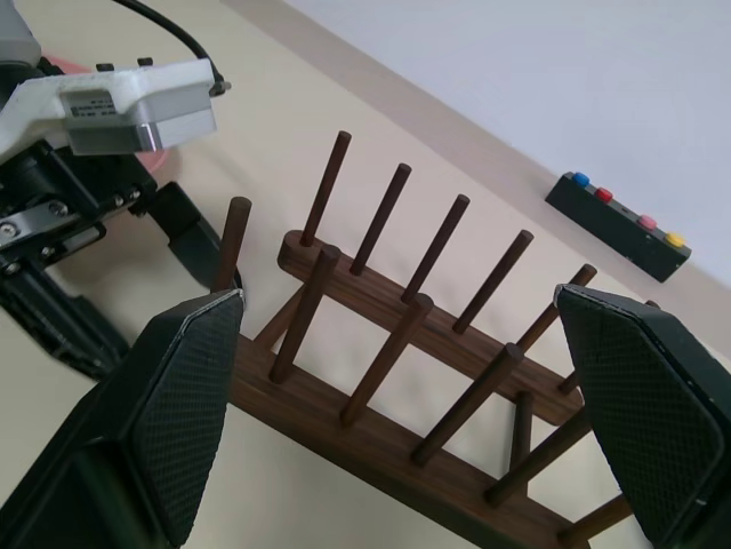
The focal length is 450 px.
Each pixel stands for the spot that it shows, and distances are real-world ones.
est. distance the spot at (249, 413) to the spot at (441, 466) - 93 mm
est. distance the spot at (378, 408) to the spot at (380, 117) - 421 mm
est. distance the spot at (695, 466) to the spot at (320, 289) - 136 mm
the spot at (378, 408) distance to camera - 234 mm
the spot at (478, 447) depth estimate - 240 mm
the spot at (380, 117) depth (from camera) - 560 mm
